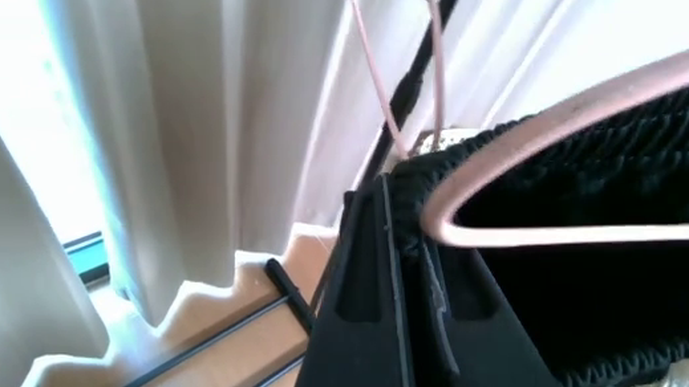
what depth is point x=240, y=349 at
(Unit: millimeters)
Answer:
1099 millimeters
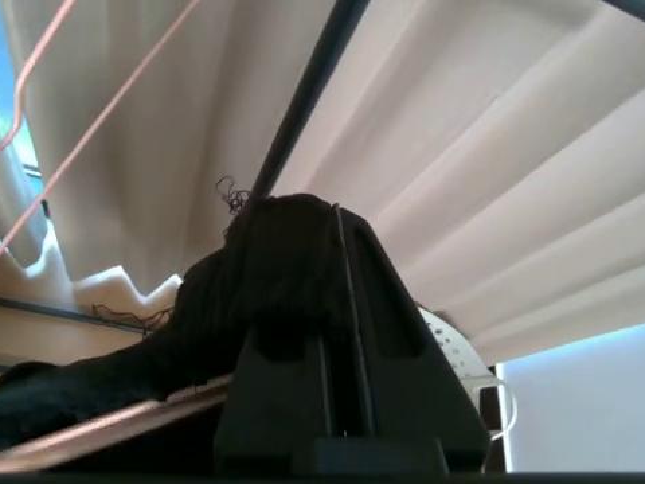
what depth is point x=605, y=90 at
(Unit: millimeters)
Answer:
521 millimeters
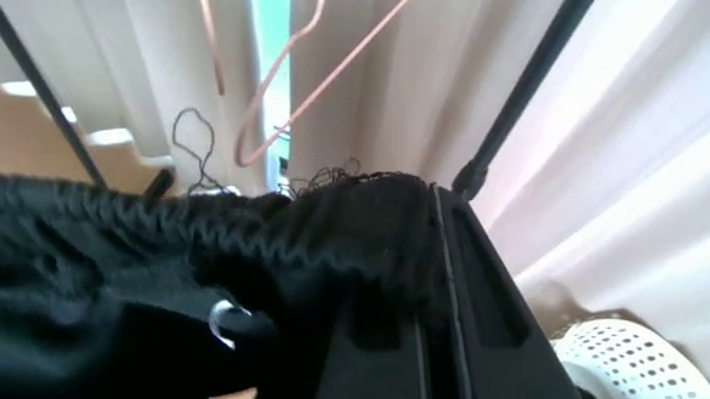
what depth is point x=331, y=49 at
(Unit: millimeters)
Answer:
753 millimeters
